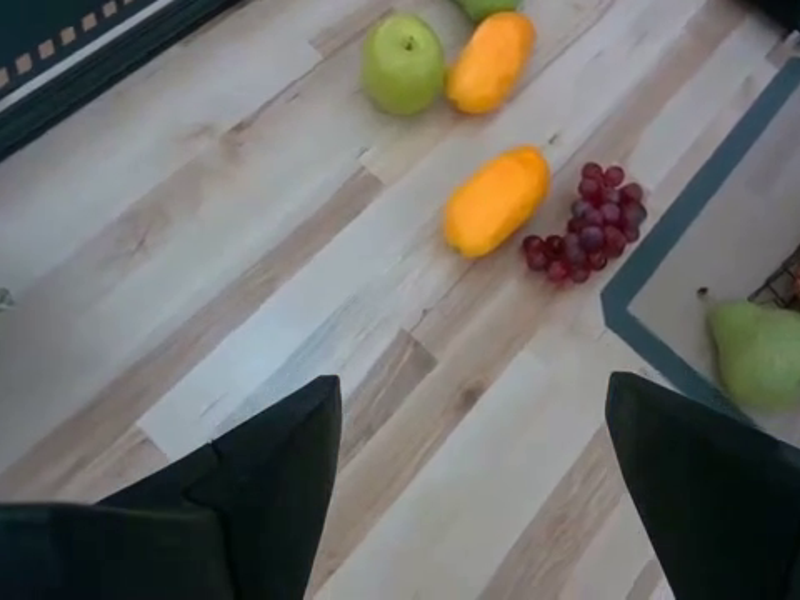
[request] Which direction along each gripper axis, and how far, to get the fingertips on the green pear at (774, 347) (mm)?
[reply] It's 249 millimetres right, 110 millimetres down and 270 millimetres forward in the gripper's frame.
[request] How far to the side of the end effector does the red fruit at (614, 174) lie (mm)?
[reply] For the red fruit at (614, 174): 151 millimetres right.
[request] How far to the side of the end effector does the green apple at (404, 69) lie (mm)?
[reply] For the green apple at (404, 69): 28 millimetres left.
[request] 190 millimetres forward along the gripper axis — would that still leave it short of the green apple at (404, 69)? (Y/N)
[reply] Y.
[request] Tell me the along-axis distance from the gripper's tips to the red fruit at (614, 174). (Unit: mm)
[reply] Approx. 378 millimetres.
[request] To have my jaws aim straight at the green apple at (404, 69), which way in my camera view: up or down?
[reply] Up, toward the green apple at (404, 69).
